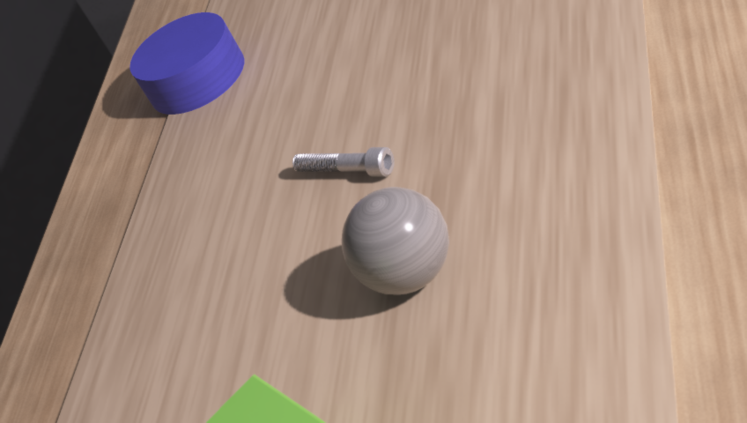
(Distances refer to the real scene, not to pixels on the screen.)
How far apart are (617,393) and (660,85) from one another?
0.506ft

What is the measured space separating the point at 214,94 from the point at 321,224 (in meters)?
0.134

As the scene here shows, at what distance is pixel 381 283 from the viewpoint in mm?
434

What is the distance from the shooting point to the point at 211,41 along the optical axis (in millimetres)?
602

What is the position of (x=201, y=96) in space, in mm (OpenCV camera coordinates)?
(-86, -57, 603)

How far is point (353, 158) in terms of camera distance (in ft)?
1.673

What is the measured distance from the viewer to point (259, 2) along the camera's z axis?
662 millimetres

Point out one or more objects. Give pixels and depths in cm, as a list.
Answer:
- cylinder (188,63): 59.6 cm
- bolt (340,162): 51.3 cm

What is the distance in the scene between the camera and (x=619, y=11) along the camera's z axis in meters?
0.528

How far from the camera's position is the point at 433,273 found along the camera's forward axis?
43.9 cm

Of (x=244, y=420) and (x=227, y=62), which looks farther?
(x=227, y=62)

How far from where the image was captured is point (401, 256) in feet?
1.402

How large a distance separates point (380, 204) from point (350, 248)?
2.0cm

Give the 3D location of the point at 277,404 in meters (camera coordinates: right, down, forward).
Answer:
(-0.030, 0.060, 0.374)

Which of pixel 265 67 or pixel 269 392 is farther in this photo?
pixel 265 67

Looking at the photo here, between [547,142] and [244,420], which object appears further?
[547,142]

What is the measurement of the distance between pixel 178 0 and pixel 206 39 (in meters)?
0.110

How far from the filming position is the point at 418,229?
0.429 m
